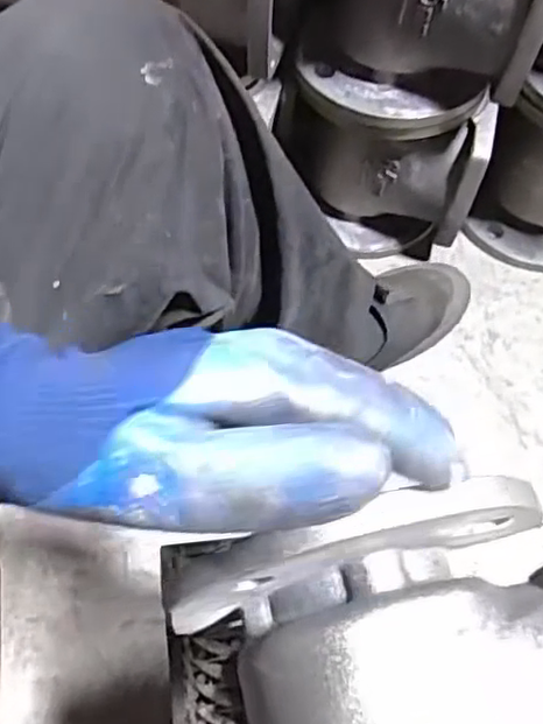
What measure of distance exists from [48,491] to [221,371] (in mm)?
65

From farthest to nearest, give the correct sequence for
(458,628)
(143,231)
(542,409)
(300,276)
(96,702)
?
(542,409)
(96,702)
(300,276)
(143,231)
(458,628)

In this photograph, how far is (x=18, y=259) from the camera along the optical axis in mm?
319

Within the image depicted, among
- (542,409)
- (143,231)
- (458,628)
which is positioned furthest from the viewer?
(542,409)

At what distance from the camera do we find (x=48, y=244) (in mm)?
321

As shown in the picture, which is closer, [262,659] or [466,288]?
[262,659]

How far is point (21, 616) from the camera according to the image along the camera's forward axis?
61.7 cm

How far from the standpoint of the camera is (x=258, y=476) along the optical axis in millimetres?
211

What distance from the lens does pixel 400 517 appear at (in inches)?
10.83

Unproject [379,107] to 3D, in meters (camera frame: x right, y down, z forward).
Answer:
(0.090, -0.213, 0.602)

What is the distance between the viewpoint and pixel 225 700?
0.414 meters

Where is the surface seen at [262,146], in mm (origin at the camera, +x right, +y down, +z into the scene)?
(-5, -121, 401)

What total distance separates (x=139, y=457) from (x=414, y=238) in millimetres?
618

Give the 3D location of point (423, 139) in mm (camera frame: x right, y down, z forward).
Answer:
(136, -200, 648)

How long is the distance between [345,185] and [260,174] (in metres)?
0.331

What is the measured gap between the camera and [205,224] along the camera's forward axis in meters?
0.364

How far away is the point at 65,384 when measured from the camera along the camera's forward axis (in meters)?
0.239

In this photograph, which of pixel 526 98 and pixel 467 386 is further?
pixel 467 386

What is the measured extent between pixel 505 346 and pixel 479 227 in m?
0.134

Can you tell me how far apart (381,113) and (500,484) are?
39.2cm

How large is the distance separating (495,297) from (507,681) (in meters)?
0.533

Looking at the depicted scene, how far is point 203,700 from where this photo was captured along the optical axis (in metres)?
0.414
